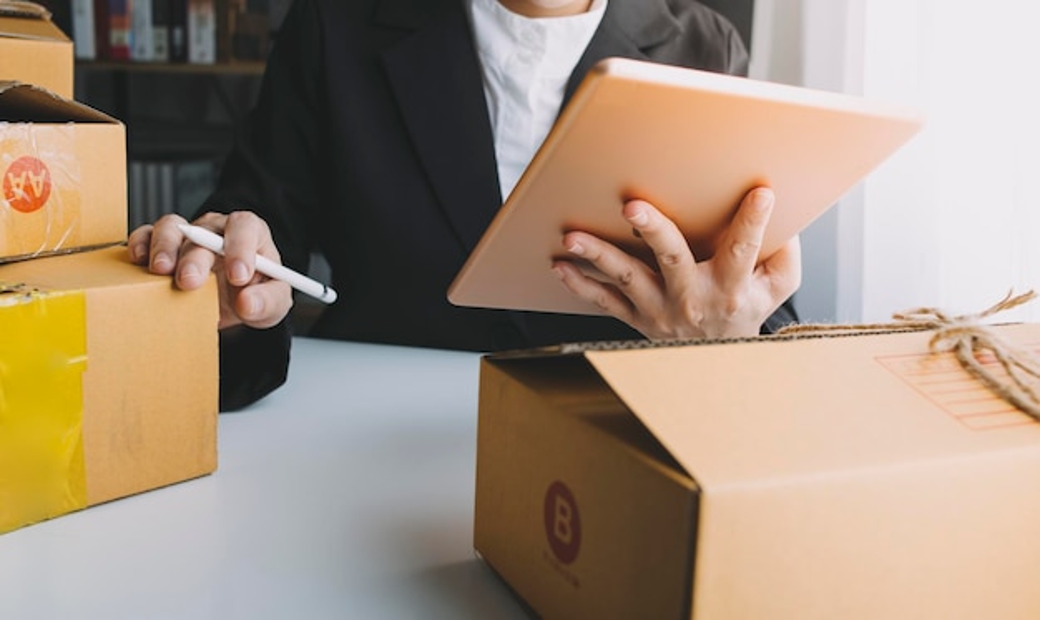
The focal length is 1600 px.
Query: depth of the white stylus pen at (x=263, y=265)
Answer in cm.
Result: 106 centimetres
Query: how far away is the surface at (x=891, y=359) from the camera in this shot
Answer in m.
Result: 0.80 metres
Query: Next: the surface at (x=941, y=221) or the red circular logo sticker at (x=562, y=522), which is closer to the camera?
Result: the red circular logo sticker at (x=562, y=522)
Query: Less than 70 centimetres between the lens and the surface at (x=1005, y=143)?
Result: no
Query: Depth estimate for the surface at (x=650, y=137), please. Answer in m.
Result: 0.86 metres
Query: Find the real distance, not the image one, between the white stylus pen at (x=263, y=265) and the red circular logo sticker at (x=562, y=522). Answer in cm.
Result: 36 centimetres
